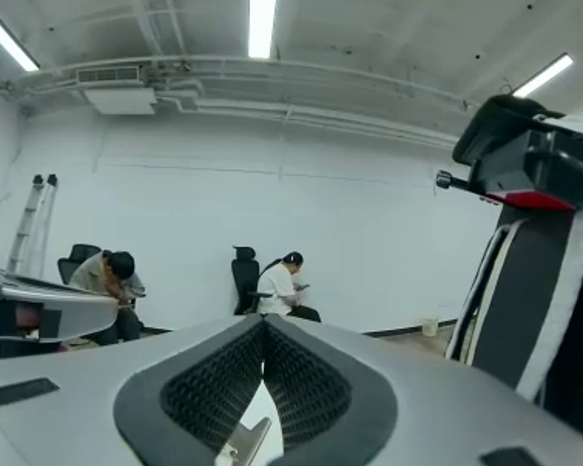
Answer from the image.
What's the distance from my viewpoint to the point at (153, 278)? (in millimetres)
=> Around 2498 mm
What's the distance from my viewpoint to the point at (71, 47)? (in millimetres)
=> Around 1661 mm
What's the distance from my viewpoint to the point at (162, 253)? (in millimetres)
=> Around 2545 mm
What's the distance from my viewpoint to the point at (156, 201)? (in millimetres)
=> Around 2578 mm
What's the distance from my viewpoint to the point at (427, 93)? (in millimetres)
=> Around 2946 mm
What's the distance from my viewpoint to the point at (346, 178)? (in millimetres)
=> Around 3112 mm
